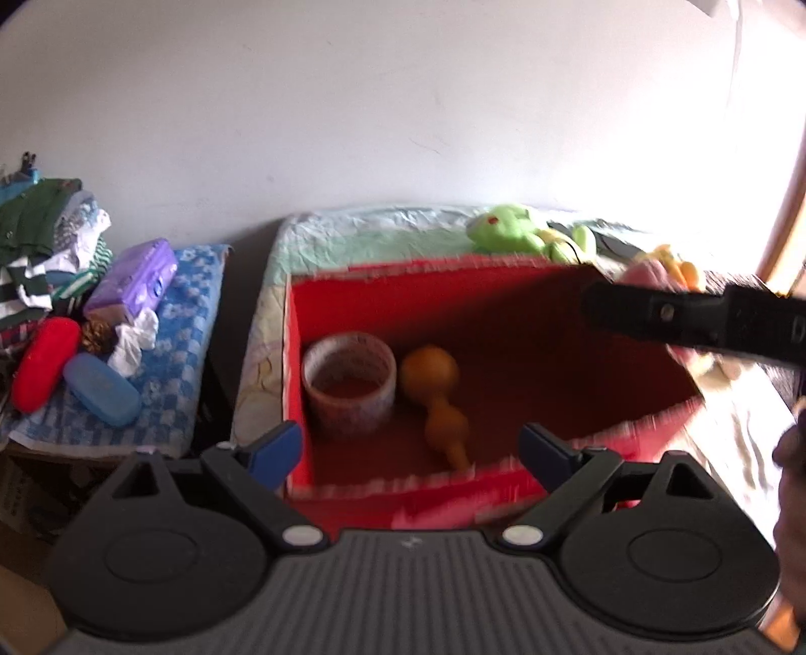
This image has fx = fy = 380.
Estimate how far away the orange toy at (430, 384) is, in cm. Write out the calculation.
Actual size ≈ 9.6 cm
Edge pixels: (423, 347), (444, 453)
Size in the image = √((444 - 423)² + (453 - 347)²) = 108 px
Distance = focal length · actual size / size in the image = 380 · 9.6 / 108 = 33.8 cm
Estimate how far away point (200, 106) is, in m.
0.48
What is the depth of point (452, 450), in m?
0.30
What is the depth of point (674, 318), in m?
0.10
